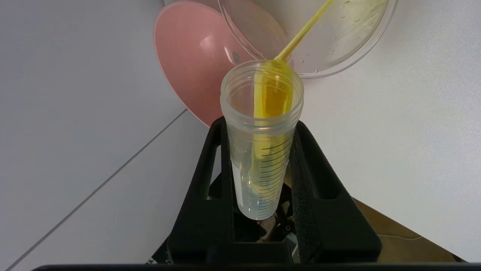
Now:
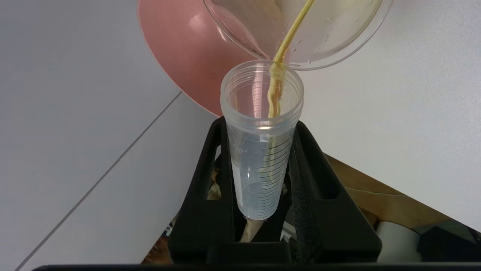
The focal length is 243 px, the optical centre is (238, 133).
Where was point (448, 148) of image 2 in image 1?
[443, 174]
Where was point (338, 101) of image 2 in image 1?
[336, 126]
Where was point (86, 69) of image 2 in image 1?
[96, 79]
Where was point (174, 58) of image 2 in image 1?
[182, 75]
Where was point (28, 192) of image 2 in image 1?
[18, 199]
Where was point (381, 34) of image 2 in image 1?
[378, 61]
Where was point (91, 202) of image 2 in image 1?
[79, 217]
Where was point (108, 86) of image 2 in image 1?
[114, 98]
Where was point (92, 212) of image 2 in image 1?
[79, 228]
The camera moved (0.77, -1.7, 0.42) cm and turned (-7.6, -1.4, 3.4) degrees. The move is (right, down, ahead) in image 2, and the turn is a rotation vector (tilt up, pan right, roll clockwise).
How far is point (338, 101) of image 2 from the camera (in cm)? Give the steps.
Same point in image 1: (336, 126)
Lens distortion: small
With the camera's turn undone = (336, 126) rotated by (7.6, 1.4, -3.4) degrees = (343, 87)
Disparity in y = 87 - 101 = -14 px
Pixels from centre = 87 - 133 = -46 px
Depth = (focal length * move down - pixels from centre * move ahead) / disparity = (243 * (-1.7) - (-46) * 0.42) / (-14) = (-413.1 - (-19.32)) / (-14) = -393.78 / (-14) = 28.1 cm
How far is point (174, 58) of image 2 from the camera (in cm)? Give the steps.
Same point in image 1: (182, 75)
Lens distortion: small
With the camera's turn undone = (182, 75) rotated by (7.6, 1.4, -3.4) degrees = (182, 44)
Disparity in y = 44 - 58 = -14 px
Pixels from centre = 44 - 133 = -89 px
Depth = (focal length * move down - pixels from centre * move ahead) / disparity = (243 * (-1.7) - (-89) * 0.42) / (-14) = (-413.1 - (-37.38)) / (-14) = -375.72 / (-14) = 26.8 cm
